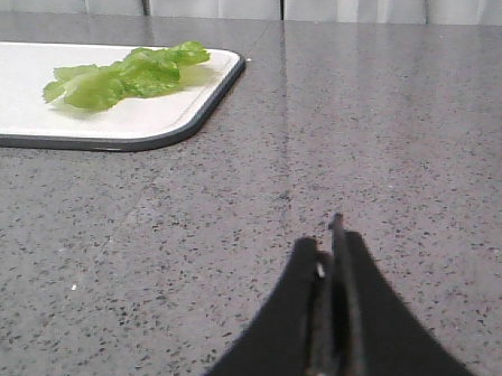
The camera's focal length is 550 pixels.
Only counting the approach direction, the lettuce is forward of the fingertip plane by 36.3 centimeters.
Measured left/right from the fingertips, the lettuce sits 15.2 centimeters left.
